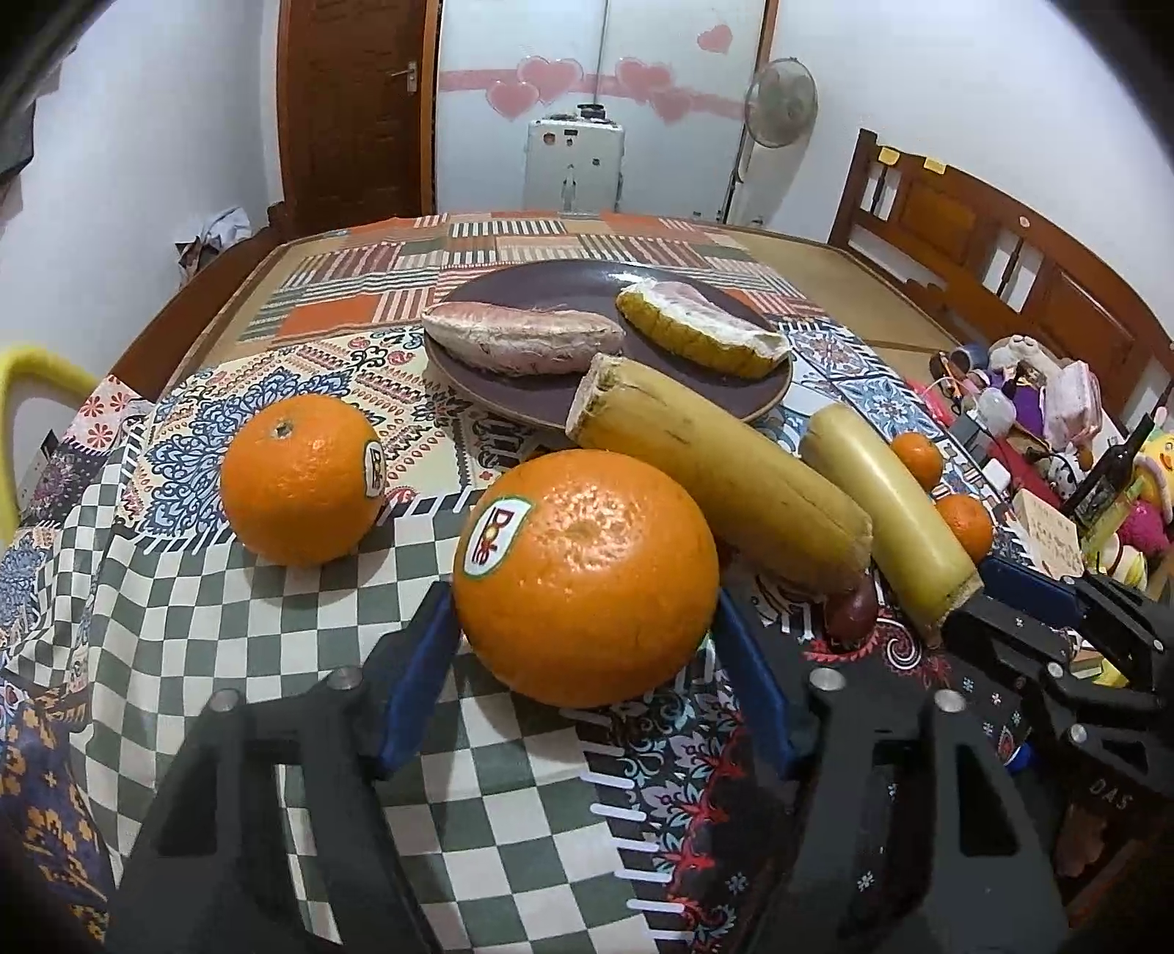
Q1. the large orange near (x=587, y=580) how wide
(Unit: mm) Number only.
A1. 62

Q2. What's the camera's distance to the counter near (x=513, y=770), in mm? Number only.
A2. 102

